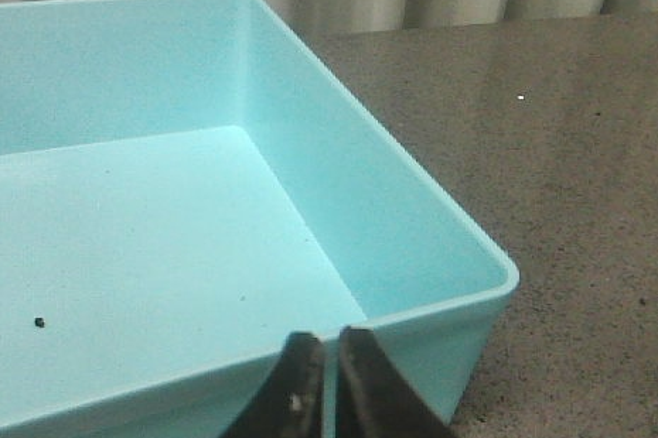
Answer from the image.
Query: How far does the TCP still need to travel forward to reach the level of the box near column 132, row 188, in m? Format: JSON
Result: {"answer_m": 0.326}
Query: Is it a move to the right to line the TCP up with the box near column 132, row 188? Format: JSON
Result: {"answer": false}
